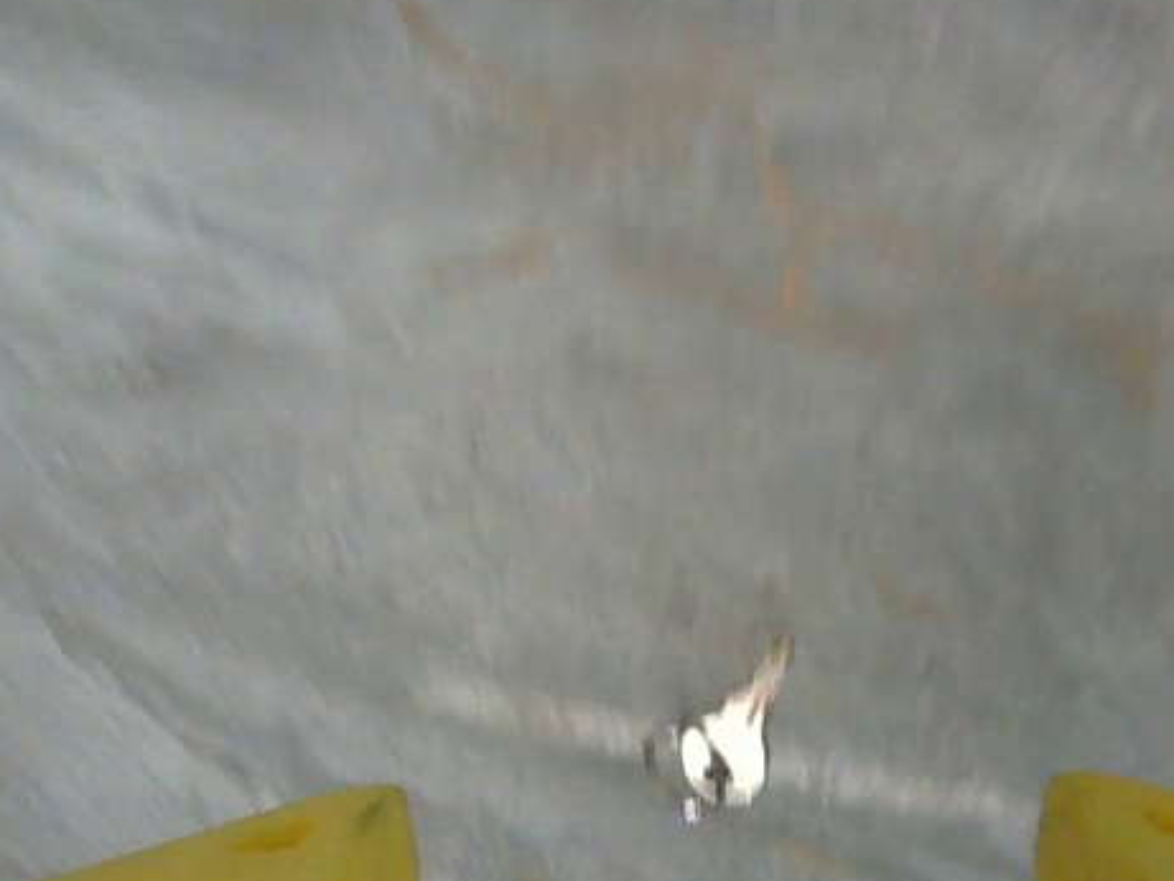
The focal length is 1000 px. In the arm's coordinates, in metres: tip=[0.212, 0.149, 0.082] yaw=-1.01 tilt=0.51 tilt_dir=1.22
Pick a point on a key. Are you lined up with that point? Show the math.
Key: at (716, 749)
Going straight down, the gripper lands at: (864, 656)
Gap right in the image ≈ -0.026 m
Gap up in the image ≈ -0.018 m
Image right, in the arm's axes = (cos(yaw), sin(yaw)) = (cos(-1.01), sin(-1.01)) = (0.532, -0.847)
Image up, in the arm's axes = (-sin(yaw), cos(yaw)) = (0.847, 0.532)
Move = gap right × image right + gap up × image up = -0.026 × (0.532, -0.847) + (-0.018) × (0.847, 0.532) = (-0.029, 0.012) m
Goal = tip + move = (0.212, 0.149) + (-0.029, 0.012) = (0.183, 0.161) m
Distance to move = √((-0.029)² + 0.012²) = 0.031 m
Lined up (within 0.02 m)? 0.031 ≥ 0.02, so no
